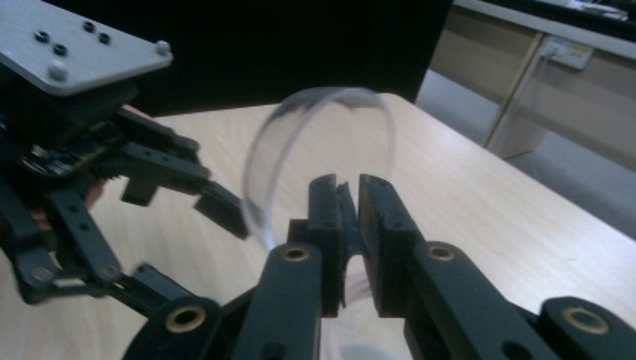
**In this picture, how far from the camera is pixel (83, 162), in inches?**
6.0 in

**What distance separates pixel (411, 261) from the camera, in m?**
0.069 m

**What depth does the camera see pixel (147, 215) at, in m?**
0.298 m

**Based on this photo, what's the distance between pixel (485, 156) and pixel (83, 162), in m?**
0.483 m

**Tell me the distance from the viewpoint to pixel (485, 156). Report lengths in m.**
0.477 m

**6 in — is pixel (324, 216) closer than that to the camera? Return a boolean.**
true

